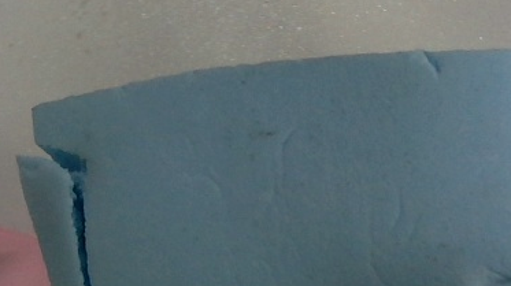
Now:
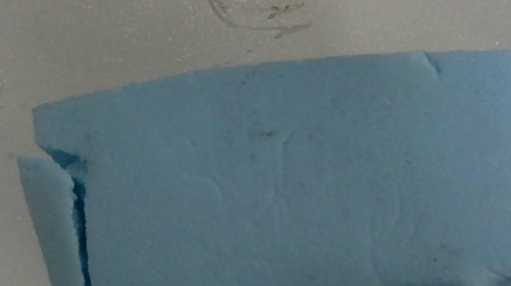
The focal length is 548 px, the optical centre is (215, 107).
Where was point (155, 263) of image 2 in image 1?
moved
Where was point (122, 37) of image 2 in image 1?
out of view
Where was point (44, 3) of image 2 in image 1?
out of view
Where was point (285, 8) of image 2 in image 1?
out of view
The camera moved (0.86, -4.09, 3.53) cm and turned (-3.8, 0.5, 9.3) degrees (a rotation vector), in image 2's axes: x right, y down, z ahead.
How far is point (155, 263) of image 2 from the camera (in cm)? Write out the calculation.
In image 1: it moved, so can't triangulate
Depth by eye ≈ 6.3 cm
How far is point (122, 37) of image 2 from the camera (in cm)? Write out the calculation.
In image 1: out of view, so can't triangulate
Depth by eye ≈ 16.3 cm
